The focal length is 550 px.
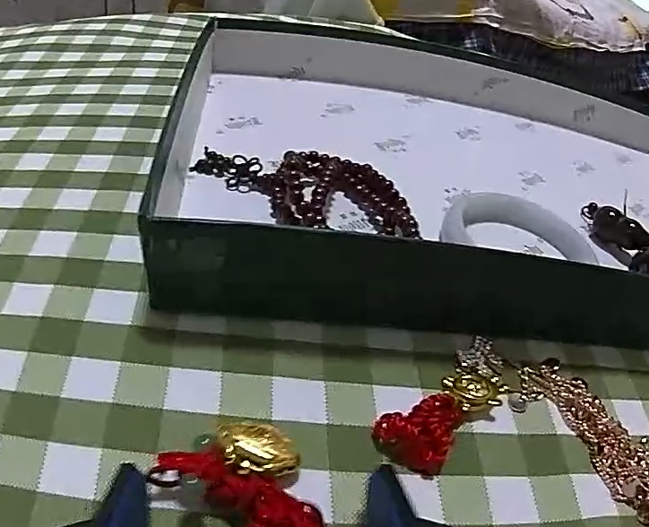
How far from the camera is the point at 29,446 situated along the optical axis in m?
0.120

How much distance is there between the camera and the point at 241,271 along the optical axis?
15.4 centimetres

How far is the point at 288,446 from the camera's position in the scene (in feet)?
0.429

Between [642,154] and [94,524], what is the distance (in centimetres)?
41.5

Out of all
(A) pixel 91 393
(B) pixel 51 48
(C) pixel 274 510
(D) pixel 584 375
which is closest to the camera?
(C) pixel 274 510

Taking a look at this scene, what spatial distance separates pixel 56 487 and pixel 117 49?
12.43 inches

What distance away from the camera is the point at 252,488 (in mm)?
116

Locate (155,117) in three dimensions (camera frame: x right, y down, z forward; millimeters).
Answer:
(-83, -76, 265)

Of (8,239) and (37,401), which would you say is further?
(8,239)

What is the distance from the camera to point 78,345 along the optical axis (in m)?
0.148

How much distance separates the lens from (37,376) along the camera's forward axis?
5.40 inches

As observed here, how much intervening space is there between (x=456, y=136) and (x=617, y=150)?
146 mm

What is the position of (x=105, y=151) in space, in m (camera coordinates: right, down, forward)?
(-0.098, -0.054, 0.235)

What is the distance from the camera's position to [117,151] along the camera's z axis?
23.6cm

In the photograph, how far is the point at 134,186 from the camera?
21.5cm

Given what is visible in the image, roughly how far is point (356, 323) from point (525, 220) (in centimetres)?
10.7

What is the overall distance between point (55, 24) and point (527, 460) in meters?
0.427

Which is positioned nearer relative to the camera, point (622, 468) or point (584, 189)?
point (622, 468)

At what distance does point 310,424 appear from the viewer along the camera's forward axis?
143 mm

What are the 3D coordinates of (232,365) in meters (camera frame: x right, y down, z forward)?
(-0.026, 0.029, 0.153)

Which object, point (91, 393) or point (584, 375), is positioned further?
point (584, 375)

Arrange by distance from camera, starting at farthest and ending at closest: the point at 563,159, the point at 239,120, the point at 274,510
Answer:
the point at 563,159 > the point at 239,120 > the point at 274,510

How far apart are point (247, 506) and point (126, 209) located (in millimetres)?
131
